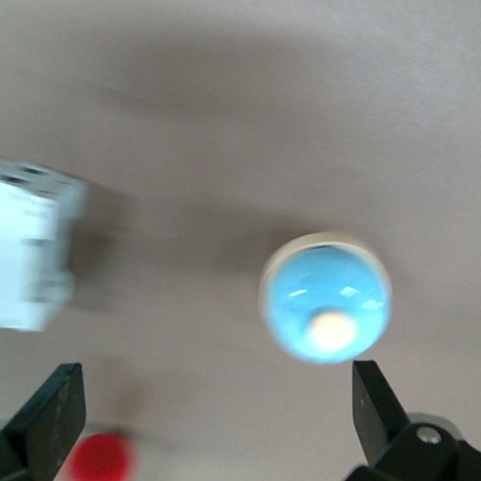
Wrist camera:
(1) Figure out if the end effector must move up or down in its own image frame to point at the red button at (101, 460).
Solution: down
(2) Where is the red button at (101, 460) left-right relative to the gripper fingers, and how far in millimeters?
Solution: left 73
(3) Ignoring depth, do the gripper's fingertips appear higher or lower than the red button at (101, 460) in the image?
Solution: higher
